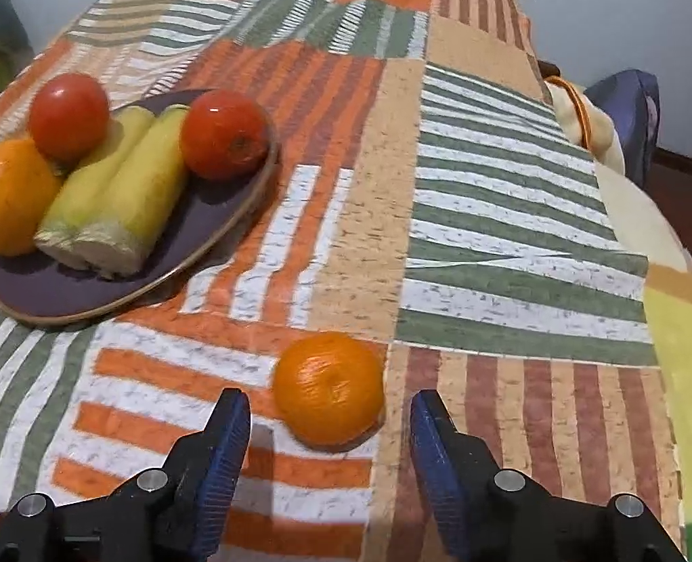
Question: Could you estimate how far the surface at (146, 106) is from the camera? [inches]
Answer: 10.3 inches

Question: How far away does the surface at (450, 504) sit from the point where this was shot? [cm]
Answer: 7.8 centimetres

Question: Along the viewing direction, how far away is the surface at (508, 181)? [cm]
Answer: 22.8 centimetres

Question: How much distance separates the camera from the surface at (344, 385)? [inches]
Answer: 4.5 inches

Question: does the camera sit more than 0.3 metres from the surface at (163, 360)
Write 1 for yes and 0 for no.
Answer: 0

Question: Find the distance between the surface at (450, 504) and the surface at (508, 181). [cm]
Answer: 19.8 centimetres

